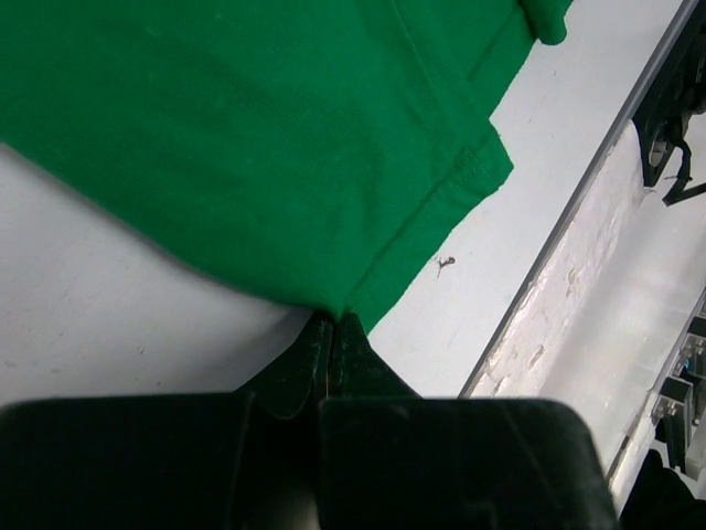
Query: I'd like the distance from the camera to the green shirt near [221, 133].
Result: about 10.9 cm
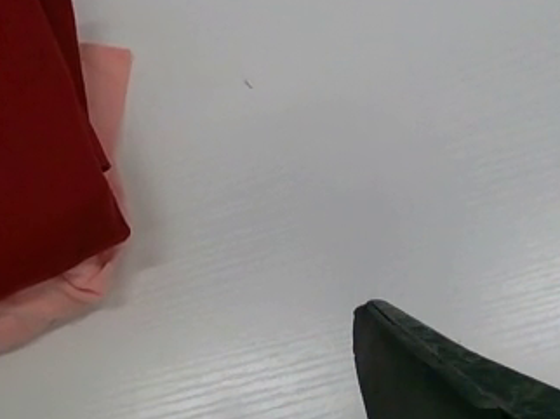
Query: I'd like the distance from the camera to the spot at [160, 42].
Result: about 38.3 cm
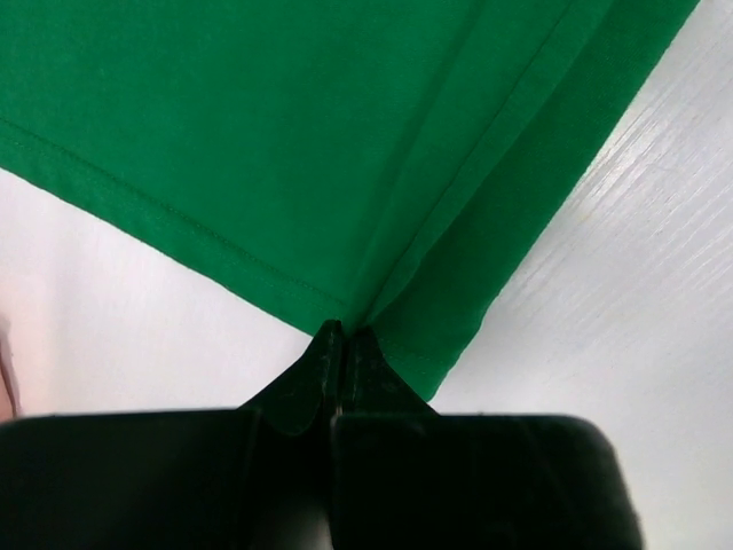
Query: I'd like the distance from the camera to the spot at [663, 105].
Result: about 11.4 cm
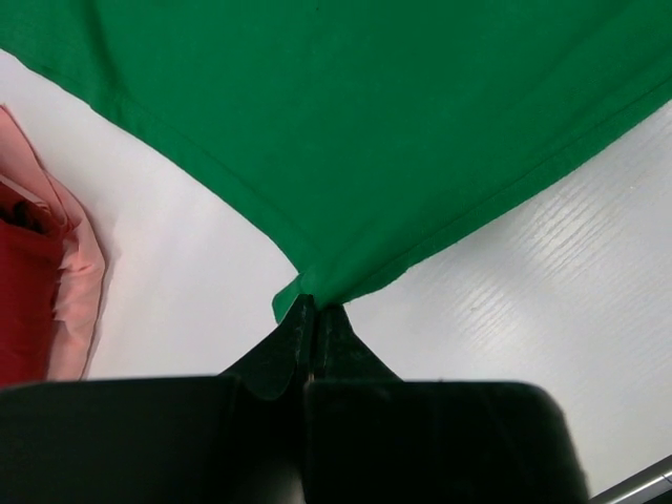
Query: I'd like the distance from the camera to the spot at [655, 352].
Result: about 21.5 cm
